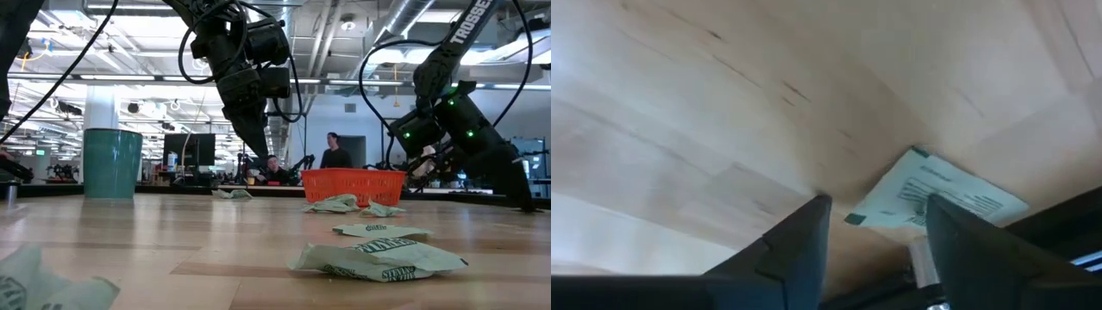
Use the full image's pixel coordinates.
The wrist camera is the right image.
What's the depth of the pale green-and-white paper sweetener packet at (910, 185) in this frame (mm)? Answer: 102 millimeters.
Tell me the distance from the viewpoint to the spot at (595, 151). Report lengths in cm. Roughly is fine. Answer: It's 9 centimeters away.
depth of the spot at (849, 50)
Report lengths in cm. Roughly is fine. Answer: The spot at (849, 50) sits about 7 centimeters away.
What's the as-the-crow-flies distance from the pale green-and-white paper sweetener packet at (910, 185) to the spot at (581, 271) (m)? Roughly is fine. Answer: Looks like 0.13 meters.
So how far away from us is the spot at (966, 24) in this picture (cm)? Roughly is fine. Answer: 7 centimeters, roughly.
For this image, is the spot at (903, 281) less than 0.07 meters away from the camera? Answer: No
